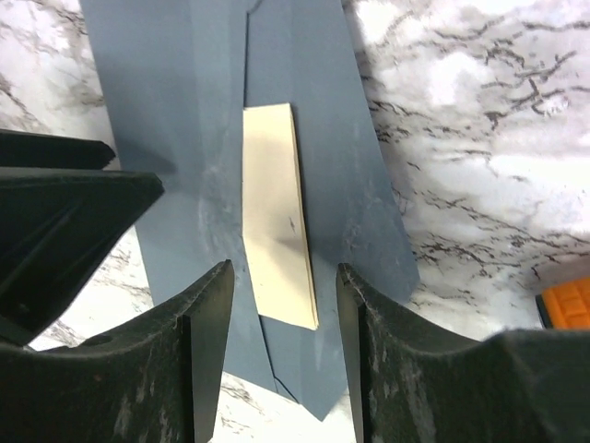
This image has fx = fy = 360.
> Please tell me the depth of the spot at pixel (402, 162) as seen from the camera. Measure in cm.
Approximately 13.2 cm
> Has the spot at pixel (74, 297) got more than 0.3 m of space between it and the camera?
No
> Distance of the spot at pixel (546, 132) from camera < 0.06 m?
No
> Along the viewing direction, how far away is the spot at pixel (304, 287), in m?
Approximately 0.175 m
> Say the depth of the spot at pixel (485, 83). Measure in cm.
Approximately 11.1 cm
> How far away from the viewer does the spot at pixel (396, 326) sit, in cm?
Approximately 8.3 cm
